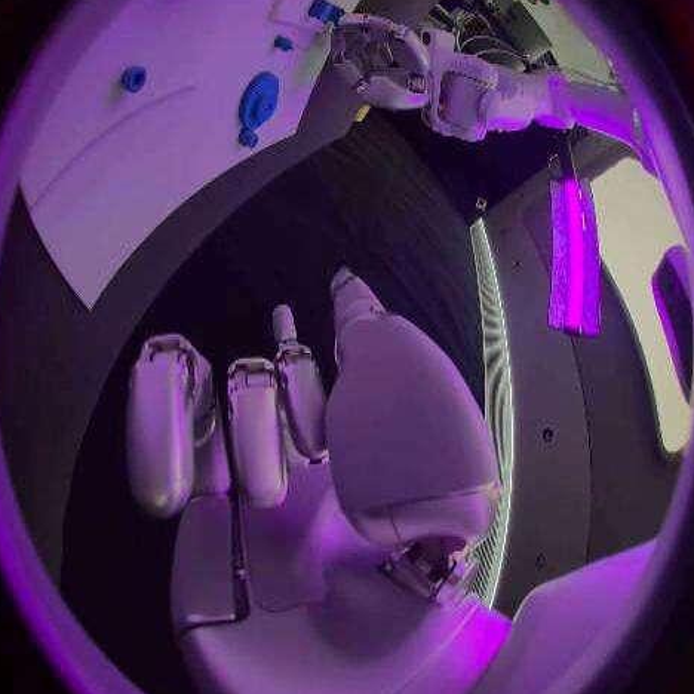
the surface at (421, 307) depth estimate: 41 in
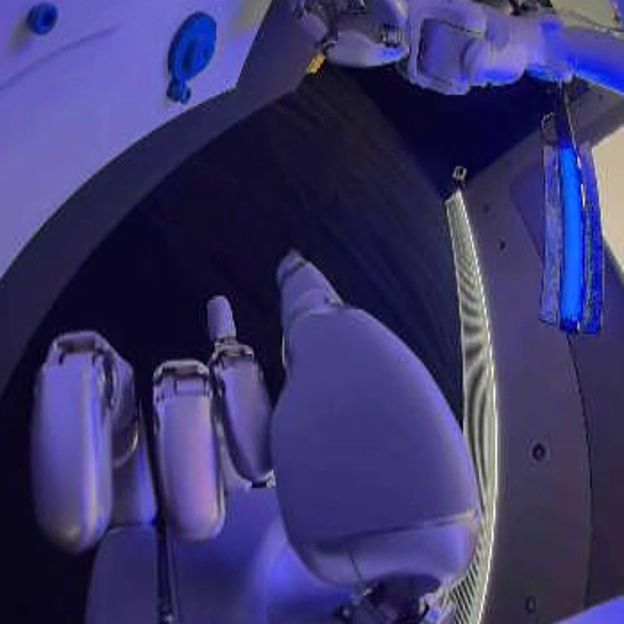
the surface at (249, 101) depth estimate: 17 in
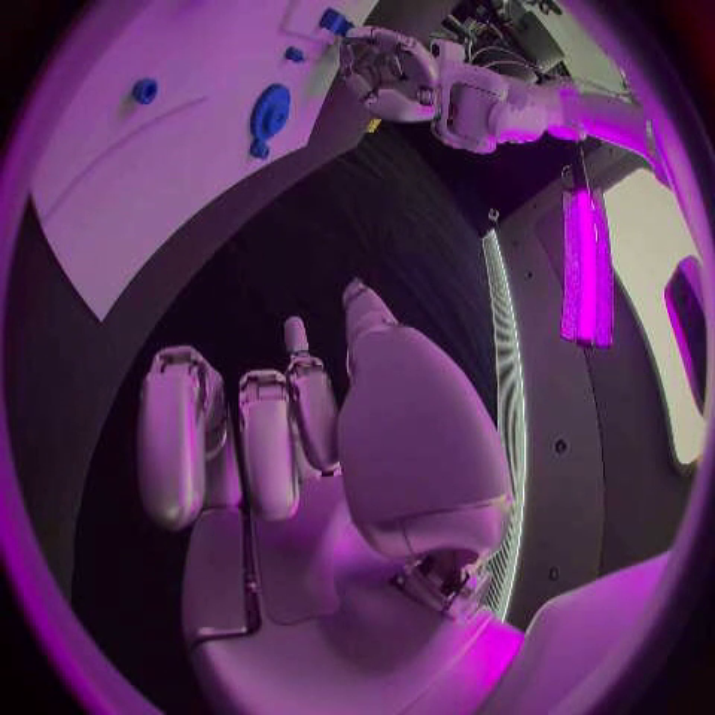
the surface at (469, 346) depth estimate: 47 in
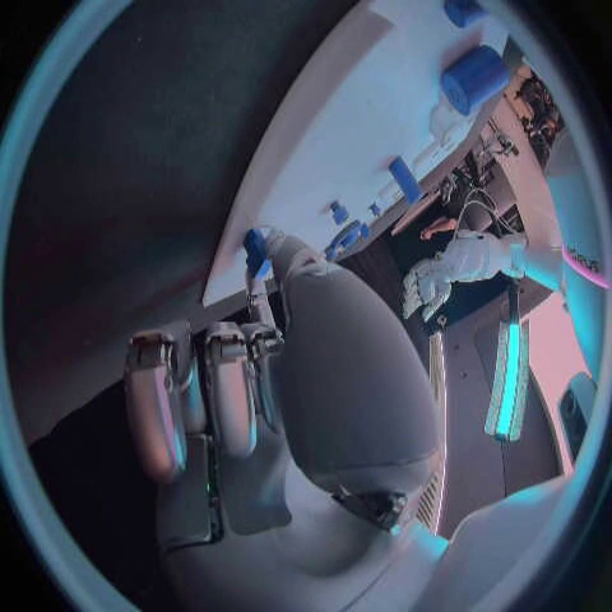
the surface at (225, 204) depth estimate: 4 in
